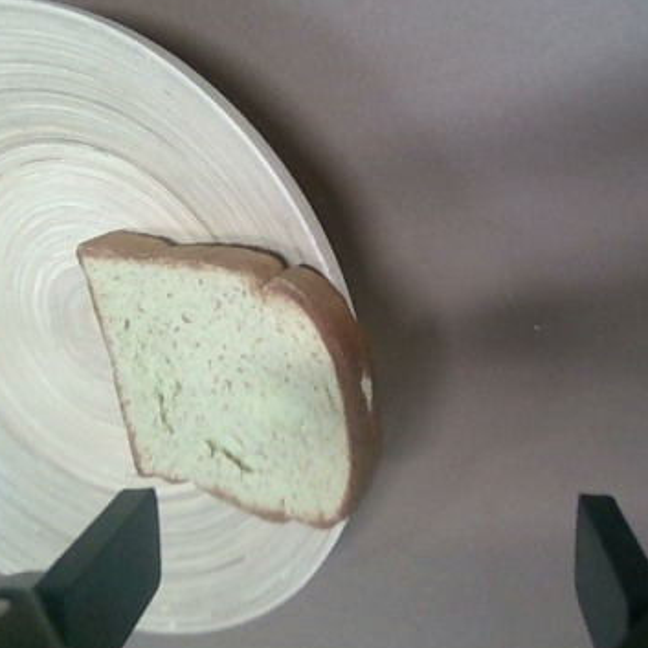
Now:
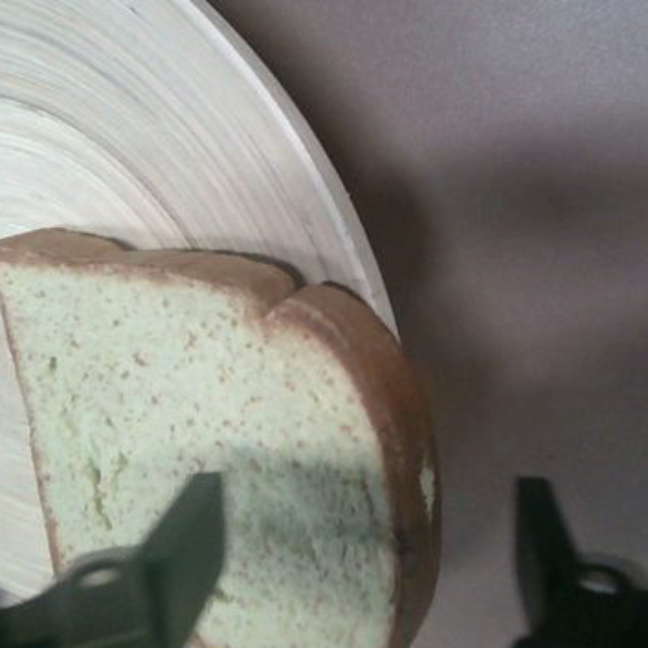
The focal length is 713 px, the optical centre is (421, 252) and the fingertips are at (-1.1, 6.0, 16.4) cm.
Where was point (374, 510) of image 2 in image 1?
[334, 403]
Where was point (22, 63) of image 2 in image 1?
[93, 121]
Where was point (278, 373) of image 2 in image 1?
[272, 323]
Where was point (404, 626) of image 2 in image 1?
[358, 474]
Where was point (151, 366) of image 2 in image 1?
[193, 322]
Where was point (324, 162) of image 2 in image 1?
[294, 188]
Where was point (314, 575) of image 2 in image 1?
[303, 448]
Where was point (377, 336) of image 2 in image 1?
[331, 298]
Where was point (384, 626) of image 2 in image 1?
[345, 475]
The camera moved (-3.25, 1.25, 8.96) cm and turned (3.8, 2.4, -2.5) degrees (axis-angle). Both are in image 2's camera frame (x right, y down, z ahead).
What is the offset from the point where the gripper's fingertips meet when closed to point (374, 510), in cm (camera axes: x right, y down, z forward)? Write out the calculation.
In image 1: (334, 403)
Lens distortion: small
With the camera's turn undone = (334, 403) rotated by (-3.8, -2.4, 2.5) degrees = (294, 450)
Parallax in x = 294 - 374 = -80 px
Pixels from centre = 294 - 421 = -127 px
Depth = (focal length * move right - pixels from centre * move ahead) / parallax = (713 * (-3.25) - (-127) * 8.96) / (-80) = (-2317.25 - (-1137.92)) / (-80) = -1179.33 / (-80) = 14.7 cm
Right of the camera = (x - centre x) * depth / focal length = (374 - 421) * 14.7 / 713 = -1.0 cm
Down from the camera = (y - centre y) * depth / focal length = (510 - 252) * 14.7 / 713 = 5.3 cm
From the fingertips = (right, down, depth) - fingertips = (-1.0, 5.3, 14.7) - (-1.1, 6.0, 16.4) = (0.1, -0.7, -1.7) cm
Between the fingers? yes
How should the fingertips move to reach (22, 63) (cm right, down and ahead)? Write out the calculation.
In image 1: (93, 121)
Lens distortion: small
With the camera's turn undone = (93, 121) rotated by (-3.8, -2.4, 2.5) degrees = (65, 152)
Parallax in y = 152 - 63 = 89 px
Pixels from centre = 152 - 252 = -100 px
Depth = (focal length * move down - pixels from centre * move ahead) / parallax = (713 * 1.25 - (-100) * 8.96) / 89 = (891.25 - (-896)) / 89 = 1787.25 / 89 = 20.1 cm
Right of the camera ≈ -11.4 cm
Down from the camera ≈ -5.4 cm
From the fingertips = (right, down, depth) - fingertips = (-11.4, -5.4, 20.1) - (-1.1, 6.0, 16.4) = (-10.3, -11.4, 3.7) cm
Between the fingers? no
